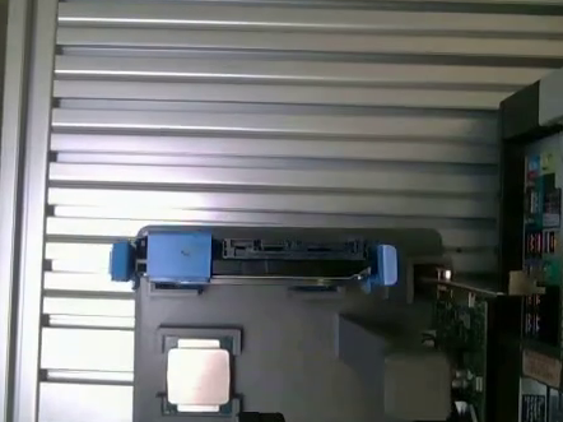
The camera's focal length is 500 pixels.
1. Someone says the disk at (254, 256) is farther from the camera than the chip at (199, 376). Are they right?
No
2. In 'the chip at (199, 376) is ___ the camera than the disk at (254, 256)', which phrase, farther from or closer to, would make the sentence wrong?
Closer to
